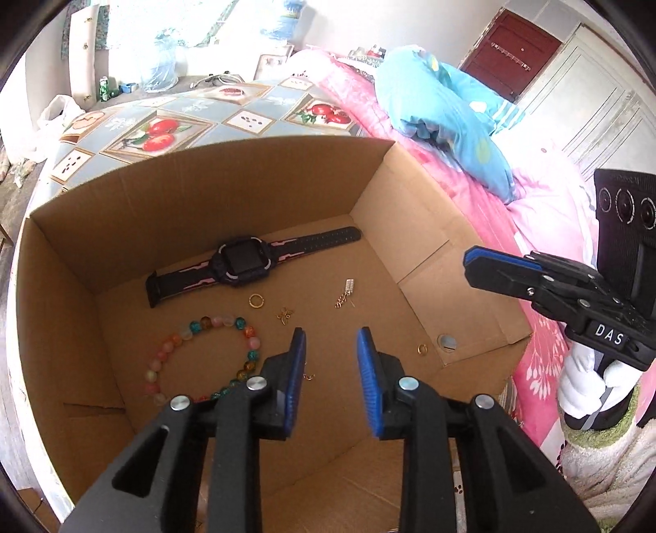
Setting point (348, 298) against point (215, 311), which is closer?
point (215, 311)

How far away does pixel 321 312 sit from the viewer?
0.741 ft

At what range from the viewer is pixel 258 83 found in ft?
1.341

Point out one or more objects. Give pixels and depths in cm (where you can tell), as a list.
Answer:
- bead bracelet [195, 327]
- chain earring [347, 293]
- gold charm [285, 315]: 21.2 cm
- pink blanket [484, 213]: 38.4 cm
- open cardboard box [205, 197]: 15.6 cm
- small hoop [422, 349]

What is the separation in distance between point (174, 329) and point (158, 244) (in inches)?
2.65

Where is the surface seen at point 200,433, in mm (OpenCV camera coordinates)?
(-40, 49, 60)

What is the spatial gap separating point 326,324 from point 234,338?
8.2cm

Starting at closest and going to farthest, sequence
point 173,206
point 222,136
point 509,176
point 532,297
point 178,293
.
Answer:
point 532,297 < point 173,206 < point 178,293 < point 222,136 < point 509,176

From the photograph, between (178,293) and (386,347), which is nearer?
(178,293)

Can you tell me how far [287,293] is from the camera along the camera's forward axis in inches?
8.73

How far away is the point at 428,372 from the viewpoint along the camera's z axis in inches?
9.31

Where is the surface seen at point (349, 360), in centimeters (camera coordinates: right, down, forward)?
(1.9, 7.4, 21.4)

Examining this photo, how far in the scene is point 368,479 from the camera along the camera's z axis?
116 millimetres

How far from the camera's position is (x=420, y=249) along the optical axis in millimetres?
231

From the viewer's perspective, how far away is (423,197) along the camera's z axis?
0.680 ft

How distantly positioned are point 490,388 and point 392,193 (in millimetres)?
194

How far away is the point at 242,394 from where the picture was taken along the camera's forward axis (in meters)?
0.071

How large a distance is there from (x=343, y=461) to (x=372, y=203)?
248 mm
